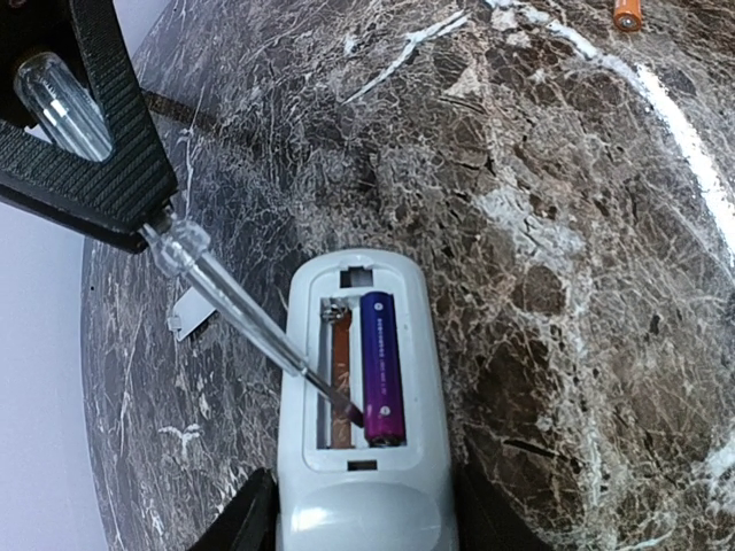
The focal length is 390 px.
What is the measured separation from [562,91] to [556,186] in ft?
0.117

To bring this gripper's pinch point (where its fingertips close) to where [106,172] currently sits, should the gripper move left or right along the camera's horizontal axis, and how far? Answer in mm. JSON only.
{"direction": "left", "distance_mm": 54}

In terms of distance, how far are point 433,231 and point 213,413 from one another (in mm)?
169

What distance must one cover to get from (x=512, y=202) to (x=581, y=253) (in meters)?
0.029

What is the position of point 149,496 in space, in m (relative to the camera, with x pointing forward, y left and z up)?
(0.274, 0.182, -0.192)

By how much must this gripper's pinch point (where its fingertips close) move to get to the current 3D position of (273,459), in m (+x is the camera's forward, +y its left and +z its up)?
(0.085, 0.044, -0.036)

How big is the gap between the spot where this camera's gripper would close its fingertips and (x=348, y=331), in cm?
4.3

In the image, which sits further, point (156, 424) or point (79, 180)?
point (156, 424)

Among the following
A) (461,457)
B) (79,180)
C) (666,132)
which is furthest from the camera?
(461,457)

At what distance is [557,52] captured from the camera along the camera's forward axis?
0.373ft

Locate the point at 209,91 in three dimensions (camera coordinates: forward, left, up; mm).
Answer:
(281, 121, 151)

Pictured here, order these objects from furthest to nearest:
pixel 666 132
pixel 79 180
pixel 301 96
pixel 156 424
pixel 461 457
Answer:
pixel 156 424 > pixel 301 96 > pixel 461 457 > pixel 666 132 > pixel 79 180

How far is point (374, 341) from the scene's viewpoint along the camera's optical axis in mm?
104

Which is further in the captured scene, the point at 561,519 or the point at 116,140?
the point at 561,519

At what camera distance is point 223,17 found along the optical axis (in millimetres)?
301

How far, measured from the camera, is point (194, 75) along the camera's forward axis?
0.313 m

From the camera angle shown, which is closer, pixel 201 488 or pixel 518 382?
pixel 518 382

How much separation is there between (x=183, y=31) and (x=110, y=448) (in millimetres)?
489

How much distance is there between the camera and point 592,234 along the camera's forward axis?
4.09 inches

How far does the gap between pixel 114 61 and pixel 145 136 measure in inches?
0.80

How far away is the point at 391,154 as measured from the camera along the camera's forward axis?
15.6 cm

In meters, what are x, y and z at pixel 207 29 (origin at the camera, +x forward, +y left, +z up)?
(0.322, 0.151, 0.249)

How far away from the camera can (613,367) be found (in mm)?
95

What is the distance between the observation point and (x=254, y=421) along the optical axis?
19.0 centimetres

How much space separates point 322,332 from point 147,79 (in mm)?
503

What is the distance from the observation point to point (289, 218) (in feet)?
0.626

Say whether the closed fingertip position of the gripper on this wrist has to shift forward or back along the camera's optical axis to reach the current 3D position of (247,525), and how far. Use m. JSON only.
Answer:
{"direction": "back", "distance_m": 0.023}
